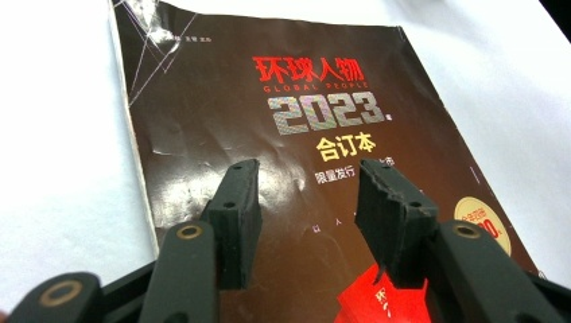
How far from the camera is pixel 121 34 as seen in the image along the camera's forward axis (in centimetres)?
13.4

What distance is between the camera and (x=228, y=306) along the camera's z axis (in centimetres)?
10.9

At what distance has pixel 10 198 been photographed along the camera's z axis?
9.9cm

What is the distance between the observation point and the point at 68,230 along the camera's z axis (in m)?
0.10

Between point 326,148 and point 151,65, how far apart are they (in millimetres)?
96

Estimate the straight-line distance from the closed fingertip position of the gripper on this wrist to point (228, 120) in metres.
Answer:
0.06

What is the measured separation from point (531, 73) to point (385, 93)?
259 millimetres

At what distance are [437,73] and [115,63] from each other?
23.9 cm

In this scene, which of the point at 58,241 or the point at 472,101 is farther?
the point at 472,101

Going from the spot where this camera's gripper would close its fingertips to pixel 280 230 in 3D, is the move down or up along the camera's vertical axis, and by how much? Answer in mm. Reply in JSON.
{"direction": "down", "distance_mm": 23}

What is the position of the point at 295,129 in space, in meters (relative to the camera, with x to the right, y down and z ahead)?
(0.006, -0.017, 0.157)

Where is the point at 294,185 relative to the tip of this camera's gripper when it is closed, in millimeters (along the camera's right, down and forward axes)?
(-5, 4, 29)

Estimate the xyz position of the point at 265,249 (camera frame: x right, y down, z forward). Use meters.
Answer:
(-0.008, 0.037, 0.124)

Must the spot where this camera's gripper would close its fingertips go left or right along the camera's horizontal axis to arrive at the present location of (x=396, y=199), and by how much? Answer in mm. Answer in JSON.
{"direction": "right", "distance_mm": 19}

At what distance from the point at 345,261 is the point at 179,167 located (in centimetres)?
8.6

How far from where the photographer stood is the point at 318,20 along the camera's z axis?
0.21m

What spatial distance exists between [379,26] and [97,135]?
0.695 ft

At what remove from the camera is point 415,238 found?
71 mm

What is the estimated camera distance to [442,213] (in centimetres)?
17.5

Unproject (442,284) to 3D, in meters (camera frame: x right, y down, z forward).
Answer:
(0.035, 0.027, 0.064)

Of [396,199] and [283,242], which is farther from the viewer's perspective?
[283,242]

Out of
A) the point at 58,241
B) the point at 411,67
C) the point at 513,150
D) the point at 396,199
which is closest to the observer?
the point at 396,199

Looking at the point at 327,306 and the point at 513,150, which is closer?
the point at 327,306

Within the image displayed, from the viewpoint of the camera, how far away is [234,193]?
0.08 m

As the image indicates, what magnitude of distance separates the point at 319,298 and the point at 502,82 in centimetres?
29.9

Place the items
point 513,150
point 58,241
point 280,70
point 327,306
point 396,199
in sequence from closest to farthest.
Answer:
1. point 396,199
2. point 58,241
3. point 327,306
4. point 280,70
5. point 513,150

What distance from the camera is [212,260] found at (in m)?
0.06
